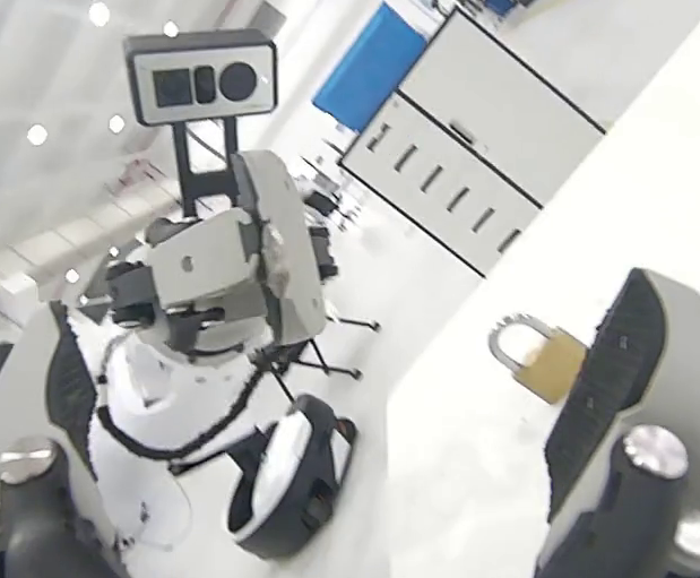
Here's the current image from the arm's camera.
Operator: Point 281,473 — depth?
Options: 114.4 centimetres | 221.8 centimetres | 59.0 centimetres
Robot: 221.8 centimetres
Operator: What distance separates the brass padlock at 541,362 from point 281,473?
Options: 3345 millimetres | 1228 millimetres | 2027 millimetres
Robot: 2027 millimetres
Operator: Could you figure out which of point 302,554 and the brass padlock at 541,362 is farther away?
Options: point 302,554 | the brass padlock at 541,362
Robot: point 302,554
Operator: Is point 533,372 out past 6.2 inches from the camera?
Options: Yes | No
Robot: Yes
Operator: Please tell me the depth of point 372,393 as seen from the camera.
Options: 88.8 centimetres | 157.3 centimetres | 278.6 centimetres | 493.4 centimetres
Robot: 278.6 centimetres
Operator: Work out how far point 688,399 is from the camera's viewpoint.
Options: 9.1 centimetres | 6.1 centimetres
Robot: 9.1 centimetres
